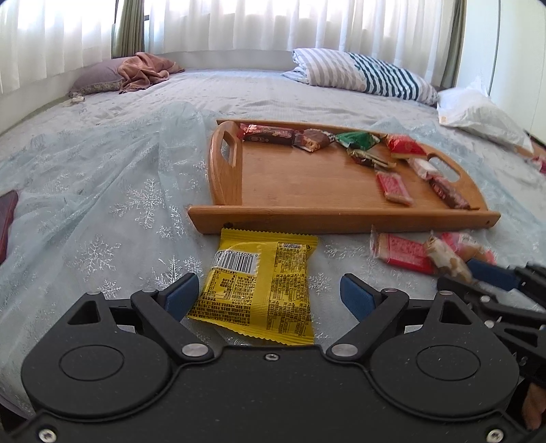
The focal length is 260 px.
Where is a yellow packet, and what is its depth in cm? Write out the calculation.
Pixel: (263, 283)
Edges: (204, 282), (308, 291)
Apparent span = sqrt((308 - 204)^2 + (291 - 282)^2) = 104 px
Actual span ≈ 6.5 cm
Depth = focal length * actual span / apparent span = 260 * 6.5 / 104 = 16.2 cm
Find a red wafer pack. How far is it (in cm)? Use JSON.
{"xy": [403, 252], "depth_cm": 19.6}
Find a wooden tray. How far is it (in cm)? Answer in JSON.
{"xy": [341, 216], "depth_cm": 21.1}
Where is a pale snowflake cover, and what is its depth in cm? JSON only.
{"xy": [119, 204], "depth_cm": 22.2}
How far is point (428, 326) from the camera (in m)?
0.063
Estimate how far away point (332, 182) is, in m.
0.286
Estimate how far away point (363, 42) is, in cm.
138.9
